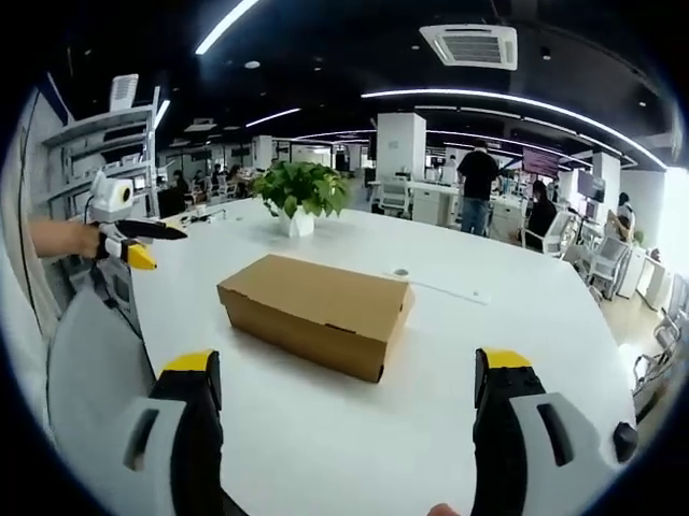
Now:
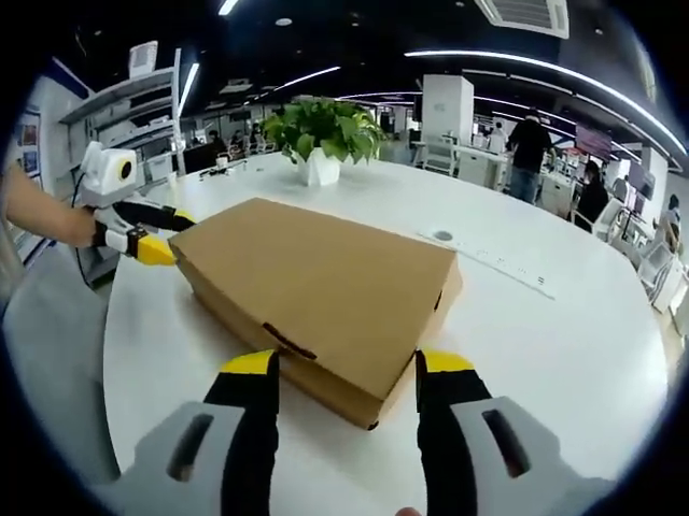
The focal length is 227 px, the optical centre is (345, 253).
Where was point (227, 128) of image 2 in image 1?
[189, 167]
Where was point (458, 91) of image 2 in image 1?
[410, 128]
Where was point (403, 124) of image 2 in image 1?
[357, 161]
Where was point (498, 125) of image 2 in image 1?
[450, 156]
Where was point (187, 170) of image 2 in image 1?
[162, 213]
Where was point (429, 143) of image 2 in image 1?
[384, 183]
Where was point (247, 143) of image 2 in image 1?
[208, 184]
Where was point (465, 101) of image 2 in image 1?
[418, 137]
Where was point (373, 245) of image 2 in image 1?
[363, 283]
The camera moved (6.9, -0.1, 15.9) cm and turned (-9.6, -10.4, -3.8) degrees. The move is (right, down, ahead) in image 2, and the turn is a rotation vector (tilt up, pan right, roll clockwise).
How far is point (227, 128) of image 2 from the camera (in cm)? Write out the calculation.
Match in image 1: (189, 167)
Lens distortion: too large to triangulate
Estimated depth ≈ 517.3 cm
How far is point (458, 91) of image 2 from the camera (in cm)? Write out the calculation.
Match in image 1: (410, 128)
Lens distortion: too large to triangulate
Estimated depth ≈ 368.2 cm
